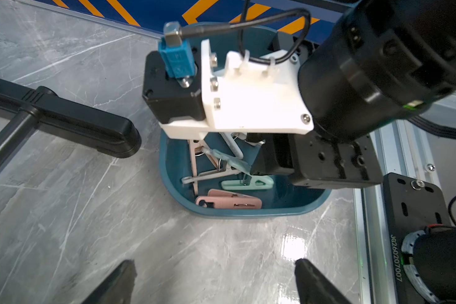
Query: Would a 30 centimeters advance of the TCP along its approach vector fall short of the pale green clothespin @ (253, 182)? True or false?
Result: False.
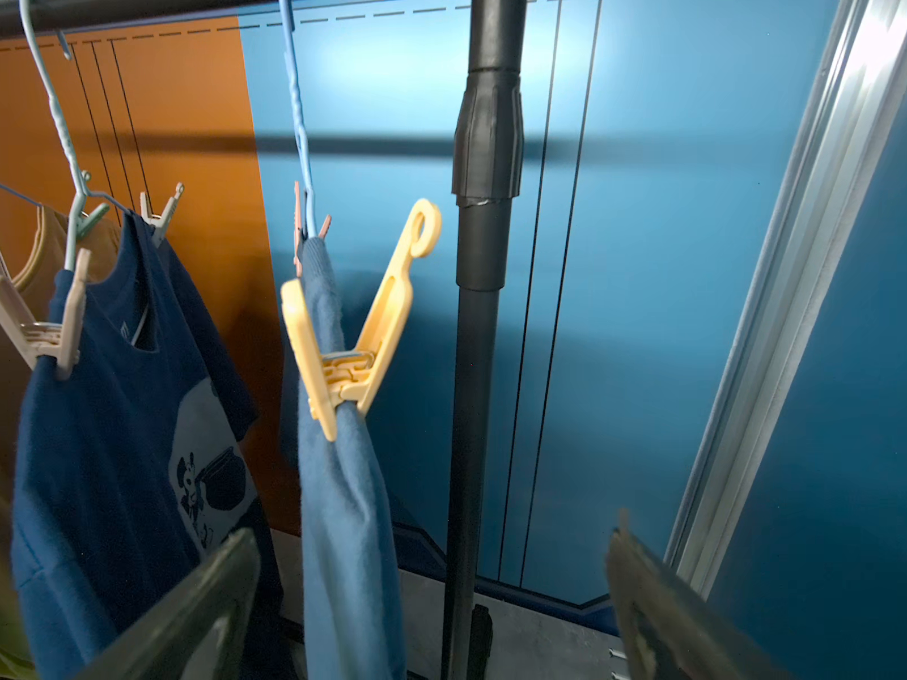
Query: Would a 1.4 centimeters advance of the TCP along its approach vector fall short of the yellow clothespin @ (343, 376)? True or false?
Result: True.
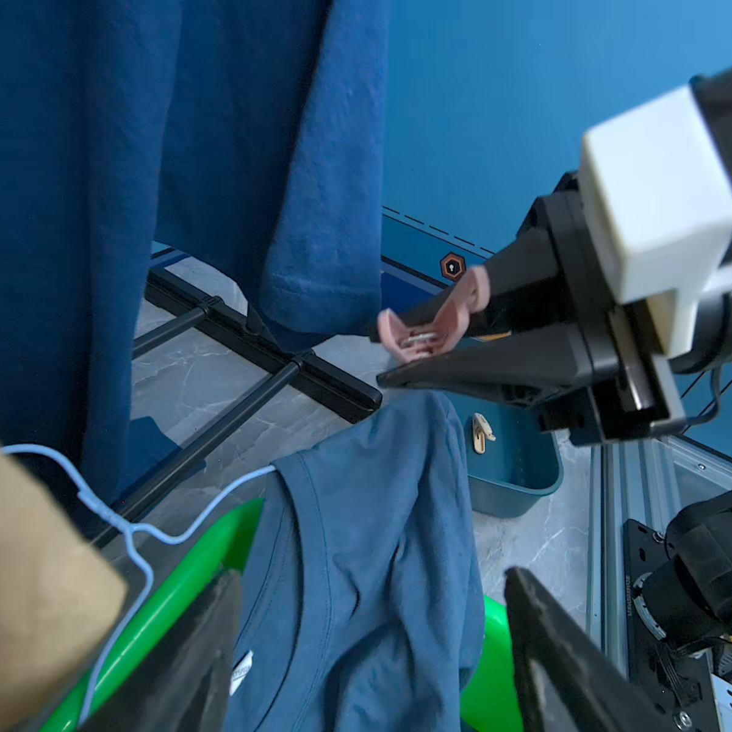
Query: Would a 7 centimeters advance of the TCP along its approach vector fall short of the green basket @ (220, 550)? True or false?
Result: True.
